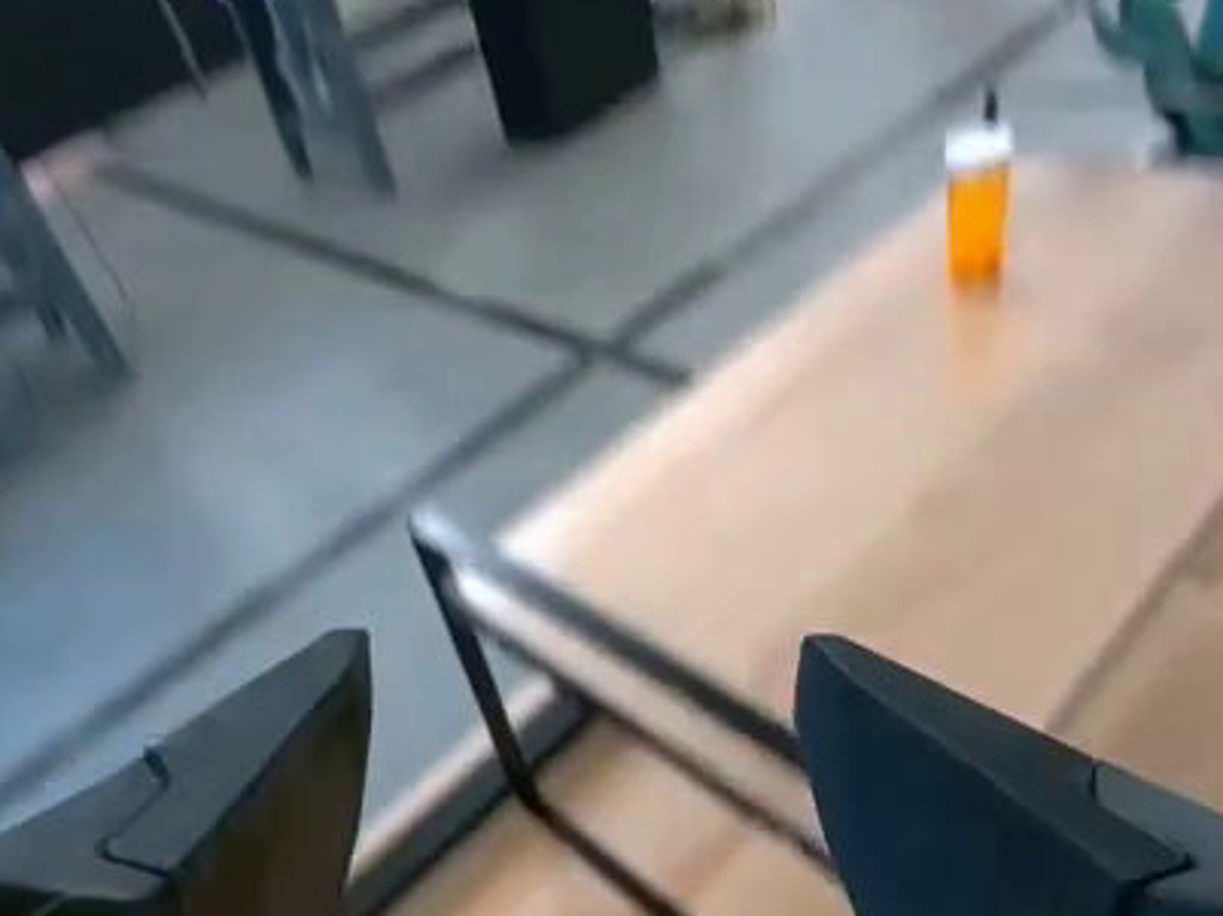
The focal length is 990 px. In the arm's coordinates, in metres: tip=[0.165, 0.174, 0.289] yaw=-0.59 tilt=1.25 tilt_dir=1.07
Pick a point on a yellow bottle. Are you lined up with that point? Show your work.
Yellow bottle: pixel (978, 153)
Spot straight below the gripper: below the image
Offset right in the image ≈ 0.163 m
Offset up in the image ≈ 0.340 m
Image right, in the arm's axes = (cos(yaw), sin(yaw)) = (cos(-0.59), sin(-0.59)) = (0.831, -0.556)
Image up, in the arm's axes = (-sin(yaw), cos(yaw)) = (0.556, 0.831)
Move = offset right × image right + offset up × image up = 0.163 × (0.831, -0.556) + 0.340 × (0.556, 0.831) = (0.324, 0.192) m
Goal = tip + move = (0.165, 0.174) + (0.324, 0.192) = (0.489, 0.366) m
Distance to move = √(0.324² + 0.192²) = 0.377 m
Lined up (within 0.02 m)? 0.377 ≥ 0.02, so no
